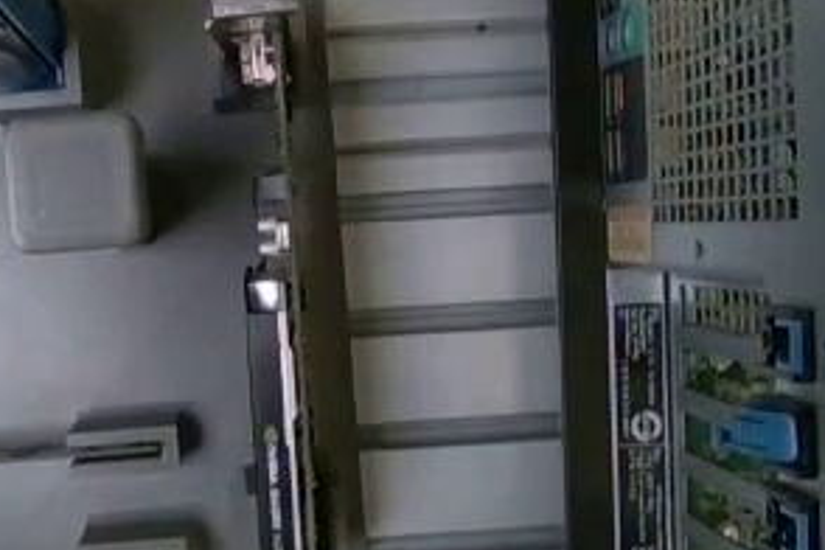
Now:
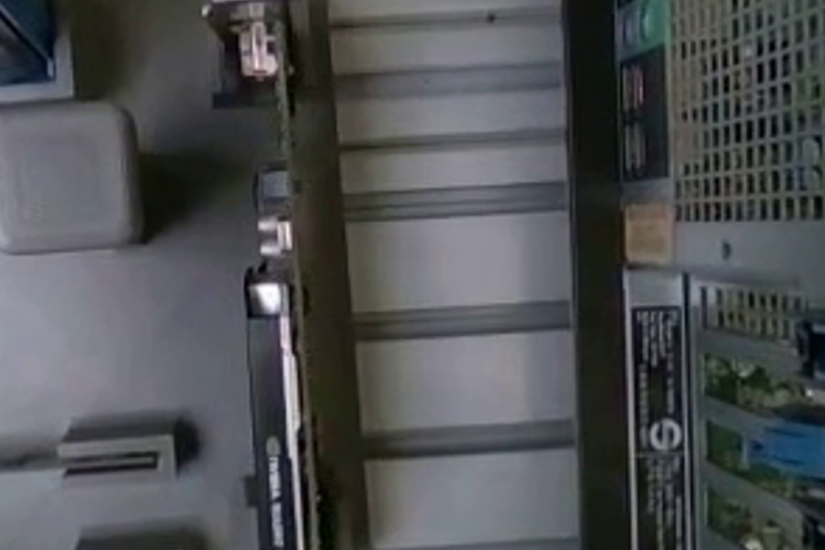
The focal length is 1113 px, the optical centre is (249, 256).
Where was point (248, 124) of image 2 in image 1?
[248, 129]
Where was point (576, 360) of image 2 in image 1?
[561, 355]
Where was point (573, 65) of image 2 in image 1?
[558, 73]
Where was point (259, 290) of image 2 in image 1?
[258, 287]
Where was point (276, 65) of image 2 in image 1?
[274, 75]
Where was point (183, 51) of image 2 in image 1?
[186, 60]
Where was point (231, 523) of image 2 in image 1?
[232, 510]
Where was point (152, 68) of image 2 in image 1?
[157, 76]
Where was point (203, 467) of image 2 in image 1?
[205, 456]
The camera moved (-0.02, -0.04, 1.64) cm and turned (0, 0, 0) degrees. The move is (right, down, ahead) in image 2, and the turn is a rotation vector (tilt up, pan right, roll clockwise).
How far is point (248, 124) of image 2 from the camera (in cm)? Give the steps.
Match in image 1: (248, 129)
Lens distortion: small
Without the rotation = (248, 129) rotated by (0, 0, 0) degrees = (248, 129)
Shift in y = 129 - 124 = 5 px, too small to triangulate
Depth by eye ~ 35.5 cm
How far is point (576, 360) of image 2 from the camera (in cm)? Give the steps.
Match in image 1: (561, 355)
Lens distortion: small
Without the rotation = (561, 355) rotated by (0, 0, 0) degrees = (561, 355)
Shift in x = 561 - 576 = -15 px
Pixels from centre = 561 - 249 = 312 px
Depth = (focal length * move right - pixels from centre * move ahead) / shift = (1113 * (-0.02) - 312 * 1.64) / (-15) = (-22.26 - 511.68) / (-15) = -533.94 / (-15) = 35.6 cm
